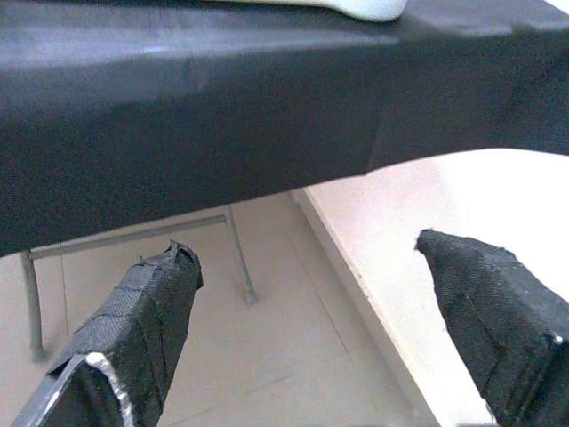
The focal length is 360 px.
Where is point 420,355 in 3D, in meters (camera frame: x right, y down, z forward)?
(0.255, 0.278, 0.702)

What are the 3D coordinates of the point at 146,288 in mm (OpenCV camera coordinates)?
(-30, 16, 74)

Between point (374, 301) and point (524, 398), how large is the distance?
755 mm

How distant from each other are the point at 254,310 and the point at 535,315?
2.623ft

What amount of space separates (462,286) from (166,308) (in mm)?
66

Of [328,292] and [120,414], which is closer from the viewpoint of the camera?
[120,414]

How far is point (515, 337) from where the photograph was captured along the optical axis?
64 millimetres

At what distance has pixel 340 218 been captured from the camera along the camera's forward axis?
82.2cm

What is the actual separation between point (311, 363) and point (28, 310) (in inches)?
23.62

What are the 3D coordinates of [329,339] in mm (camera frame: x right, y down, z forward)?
(92, 290, 826)

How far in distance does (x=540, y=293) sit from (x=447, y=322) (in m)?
0.025

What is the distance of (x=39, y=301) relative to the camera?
742 millimetres

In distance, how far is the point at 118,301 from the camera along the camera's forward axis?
0.070 m

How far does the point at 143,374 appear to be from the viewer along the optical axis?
6.8 centimetres

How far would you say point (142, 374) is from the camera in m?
0.068

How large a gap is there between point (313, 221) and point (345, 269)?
147mm

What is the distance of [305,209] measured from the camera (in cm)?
93.1

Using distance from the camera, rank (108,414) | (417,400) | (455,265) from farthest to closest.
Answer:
1. (417,400)
2. (455,265)
3. (108,414)

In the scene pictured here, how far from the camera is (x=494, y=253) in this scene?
81 mm

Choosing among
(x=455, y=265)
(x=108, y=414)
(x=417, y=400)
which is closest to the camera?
(x=108, y=414)

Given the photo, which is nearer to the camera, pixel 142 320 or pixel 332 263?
pixel 142 320

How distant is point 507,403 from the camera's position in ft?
0.218

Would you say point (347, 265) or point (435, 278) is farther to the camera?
point (347, 265)
